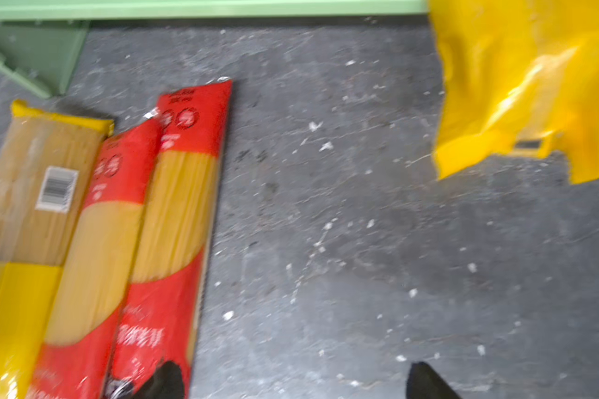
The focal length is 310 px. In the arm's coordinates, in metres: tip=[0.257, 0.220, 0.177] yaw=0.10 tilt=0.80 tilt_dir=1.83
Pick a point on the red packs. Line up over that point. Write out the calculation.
Red packs: at (164, 227)
Where the gripper would land: (333, 335)
Offset right in the picture ≈ -0.137 m
Offset up in the picture ≈ 0.079 m
Picture right, in the arm's axes = (cos(yaw), sin(yaw)) = (cos(0.10), sin(0.10)) = (0.995, 0.100)
Picture up, in the arm's axes = (-sin(yaw), cos(yaw)) = (-0.100, 0.995)
Move = offset right × picture right + offset up × picture up = -0.137 × (0.995, 0.100) + 0.079 × (-0.100, 0.995) = (-0.144, 0.065) m
Goal = tip + move = (0.257, 0.220) + (-0.144, 0.065) = (0.113, 0.285) m
Distance to move = √((-0.144)² + 0.065²) = 0.158 m
Already lined up (within 0.02 m)? 0.158 ≥ 0.02, so no
